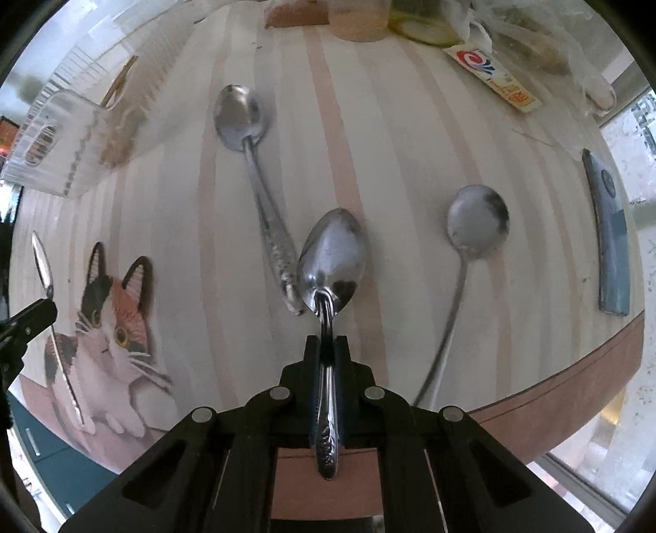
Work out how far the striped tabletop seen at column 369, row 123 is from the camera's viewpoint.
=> About 5.4 inches
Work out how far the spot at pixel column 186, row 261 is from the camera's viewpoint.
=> About 5.5 inches
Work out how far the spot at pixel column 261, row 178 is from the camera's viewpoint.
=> About 5.4 inches
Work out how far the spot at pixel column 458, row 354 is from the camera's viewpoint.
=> About 4.9 inches
